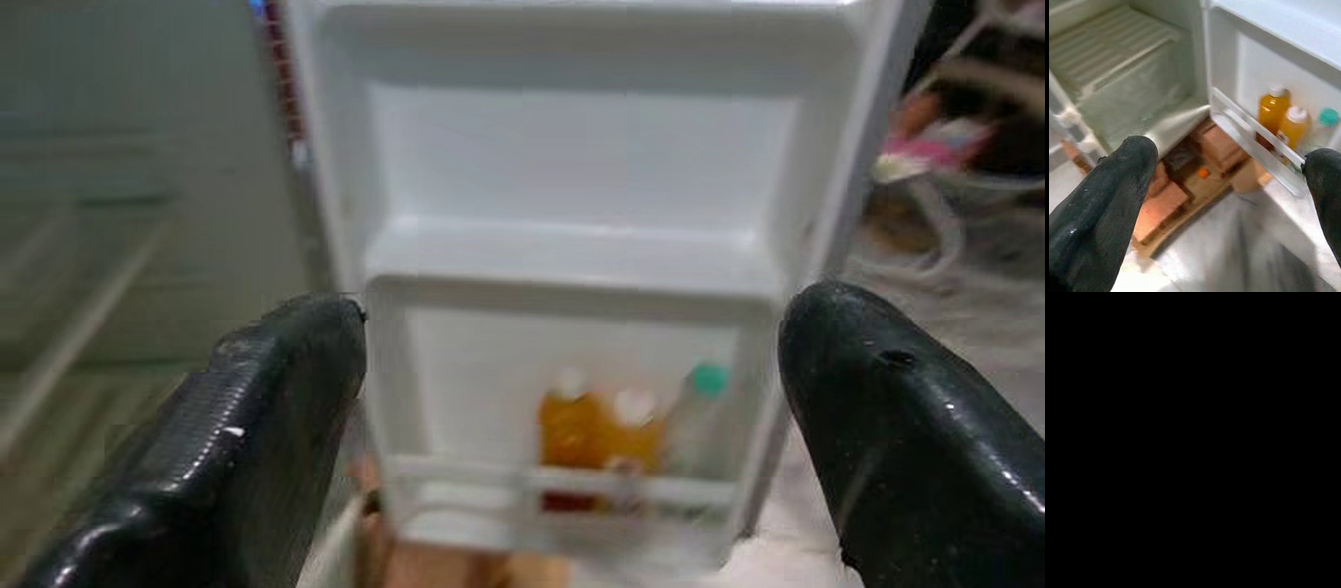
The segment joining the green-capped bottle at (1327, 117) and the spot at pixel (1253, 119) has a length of 17.3 centimeters.
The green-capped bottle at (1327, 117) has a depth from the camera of 39.1 centimeters.
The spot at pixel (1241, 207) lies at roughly 84.7 centimeters from the camera.
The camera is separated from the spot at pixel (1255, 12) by 38.0 centimeters.
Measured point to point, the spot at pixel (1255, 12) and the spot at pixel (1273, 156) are 30.2 centimeters apart.
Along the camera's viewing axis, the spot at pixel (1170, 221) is 80.6 centimeters out.
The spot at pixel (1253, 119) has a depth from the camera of 53.9 centimeters.
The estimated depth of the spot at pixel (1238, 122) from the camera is 62.7 centimeters.
